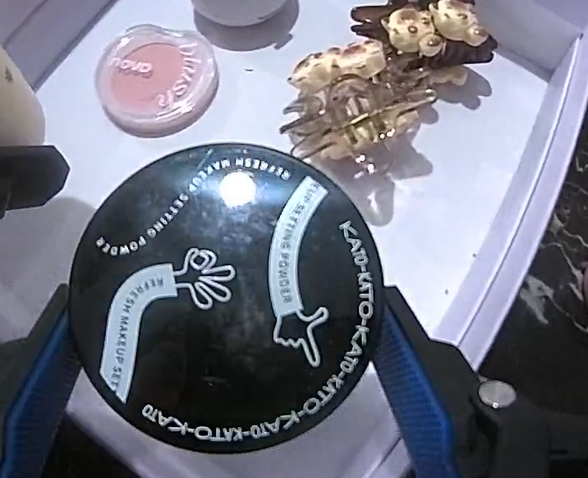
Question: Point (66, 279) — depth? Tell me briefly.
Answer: About 19.2 centimetres from the camera.

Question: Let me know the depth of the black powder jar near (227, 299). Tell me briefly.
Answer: Approximately 10.2 centimetres.

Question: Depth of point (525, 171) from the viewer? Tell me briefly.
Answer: Point (525, 171) sits about 18.3 centimetres away.

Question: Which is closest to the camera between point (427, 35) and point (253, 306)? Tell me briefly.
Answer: Point (253, 306) is the nearer one.

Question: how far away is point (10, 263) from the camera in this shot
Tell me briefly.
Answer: It's about 19.4 centimetres away.

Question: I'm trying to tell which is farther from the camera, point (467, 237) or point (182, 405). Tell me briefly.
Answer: My answer is point (467, 237).

